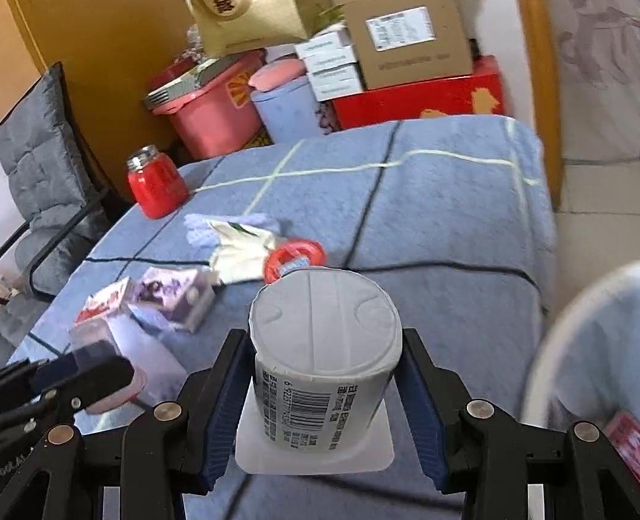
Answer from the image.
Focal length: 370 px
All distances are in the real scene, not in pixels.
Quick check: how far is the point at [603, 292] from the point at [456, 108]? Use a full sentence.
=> Going straight from the point at [603, 292] to the point at [456, 108] covers 65.0 cm.
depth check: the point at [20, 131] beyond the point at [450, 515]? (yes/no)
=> Yes.
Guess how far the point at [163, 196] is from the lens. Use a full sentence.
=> The distance from the camera to the point at [163, 196] is 52.9 cm.
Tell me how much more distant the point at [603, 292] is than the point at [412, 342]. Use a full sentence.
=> The difference in camera distance, the point at [603, 292] minus the point at [412, 342], is 8.6 cm.
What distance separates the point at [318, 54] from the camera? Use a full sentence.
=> The point at [318, 54] sits 74.6 cm from the camera.
